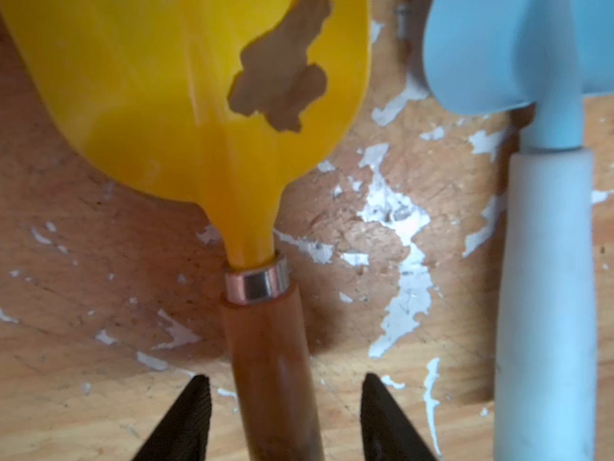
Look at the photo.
> Pick the farther one: the point at <370, 283> or the point at <384, 96>.
The point at <370, 283> is the more distant one.
> Distance, the point at <460, 97> to the point at <93, 323>? No need to be exact.
roughly 12 centimetres
> Along the viewing direction, how far away is the point at <93, 323>? No need to be exact.
9 centimetres, roughly.
> What's the range from the camera to the point at <352, 241>? No need to be exact.
I'd estimate 10 centimetres.
> How far is the point at <536, 247> from the point at <384, 96>? No need to be exact.
It's about 6 centimetres.
> Estimate the distance from the camera to the point at <460, 97>. No need to be exact.
It's roughly 8 centimetres from the lens.
> From this vantage point, how far off is the point at <536, 247>? No need to be exact.
9 centimetres.
> Say how far the point at <502, 418> is from the point at <352, 241>. No need to be exact.
About 7 centimetres, straight-line.
